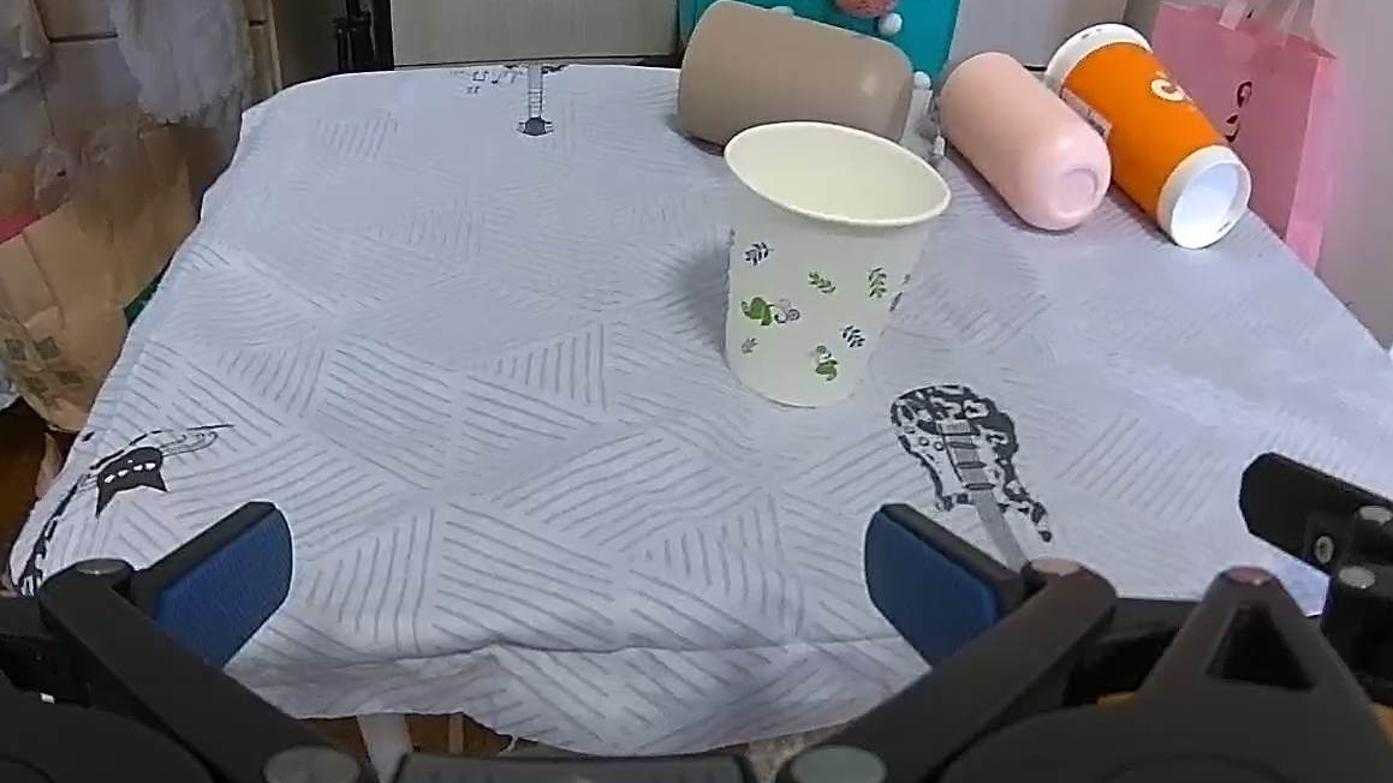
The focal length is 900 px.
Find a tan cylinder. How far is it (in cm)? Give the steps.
Pixel: (754, 67)
Opposite edges: (682, 62), (906, 114)
Apparent span = √((906 − 682)² + (114 − 62)²) = 230 px
True span ≈ 11.1 cm
Depth = focal length × true span / apparent span = 900 × 11.1 / 230 = 43.4 cm
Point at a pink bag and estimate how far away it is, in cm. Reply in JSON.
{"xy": [1262, 83], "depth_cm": 77.1}
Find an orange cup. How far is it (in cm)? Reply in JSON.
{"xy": [1174, 165], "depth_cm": 39.2}
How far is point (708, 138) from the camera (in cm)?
45.2
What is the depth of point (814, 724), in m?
0.22
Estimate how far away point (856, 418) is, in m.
0.29
